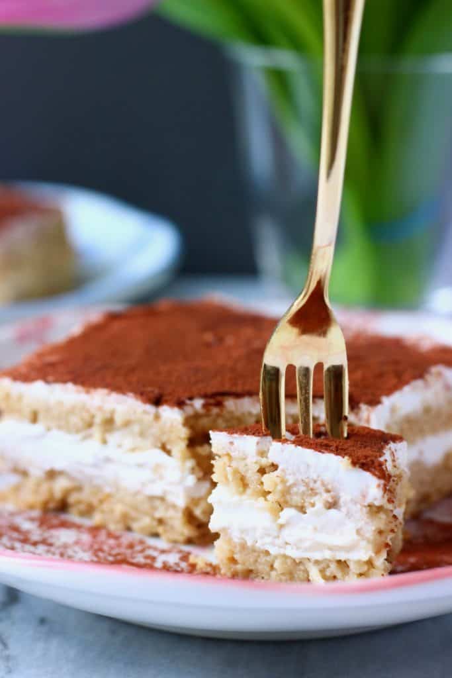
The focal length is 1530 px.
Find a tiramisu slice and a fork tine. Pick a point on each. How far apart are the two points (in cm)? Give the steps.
Tiramisu slice: at (308, 504), depth: about 34.8 cm
Fork tine: at (273, 400), depth: about 35.3 cm
Offset in the image plane: about 2.5 cm
Depth offset = 35.3 - 34.8 = 0.5 cm
Total distance = sqrt(offset in the image plane^2 + depth offset^2) = sqrt(2.5^2 + 0.5^2) = 2.5 cm
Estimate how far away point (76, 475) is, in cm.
42.4
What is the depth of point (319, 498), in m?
0.35
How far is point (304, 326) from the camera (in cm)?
34.8
